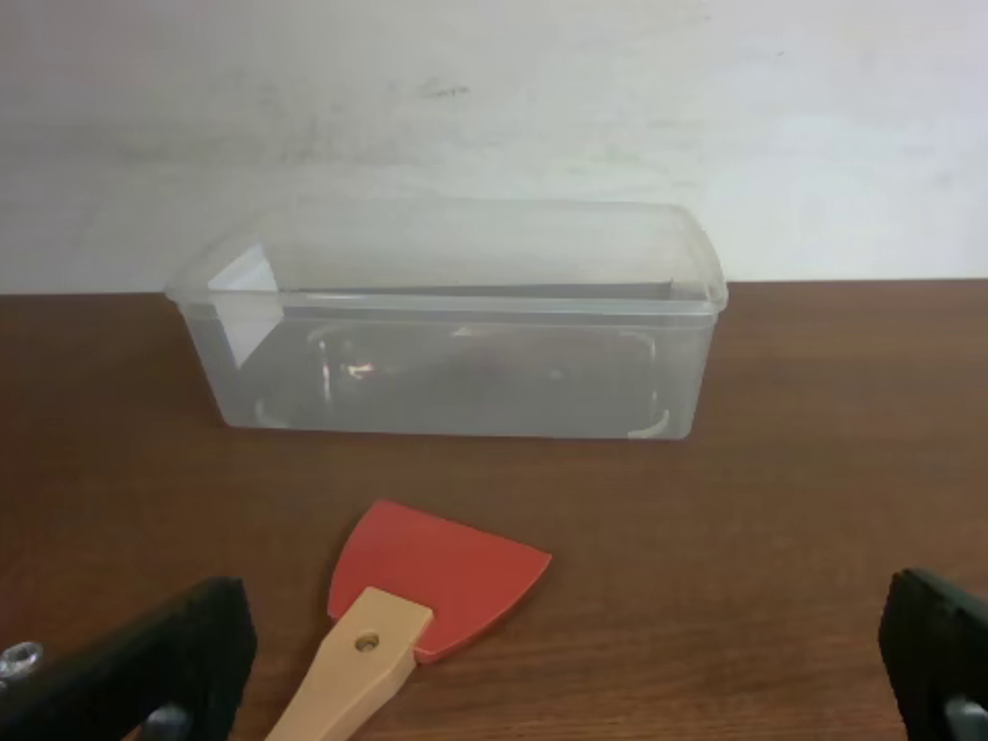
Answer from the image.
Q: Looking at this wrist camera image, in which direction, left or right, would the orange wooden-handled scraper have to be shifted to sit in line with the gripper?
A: right
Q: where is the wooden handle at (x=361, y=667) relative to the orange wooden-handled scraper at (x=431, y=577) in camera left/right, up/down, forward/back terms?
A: 0.018 metres left; 0.022 metres down; 0.043 metres back
